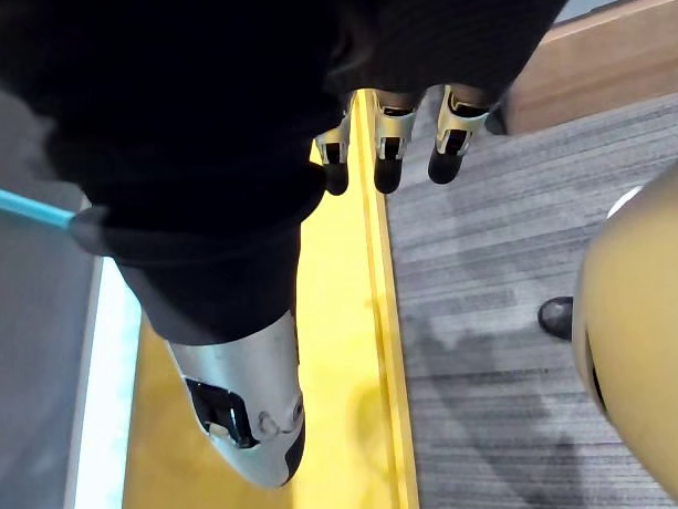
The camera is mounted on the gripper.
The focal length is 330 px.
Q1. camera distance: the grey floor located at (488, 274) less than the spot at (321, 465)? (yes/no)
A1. No

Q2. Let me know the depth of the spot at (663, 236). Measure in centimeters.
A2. 12.2 centimeters

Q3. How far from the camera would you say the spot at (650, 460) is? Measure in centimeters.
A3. 13.5 centimeters

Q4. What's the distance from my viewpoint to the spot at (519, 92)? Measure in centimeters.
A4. 55.1 centimeters

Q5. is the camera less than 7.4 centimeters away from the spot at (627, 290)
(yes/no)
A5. No

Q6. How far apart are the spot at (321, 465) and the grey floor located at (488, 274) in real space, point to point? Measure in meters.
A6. 0.408 meters

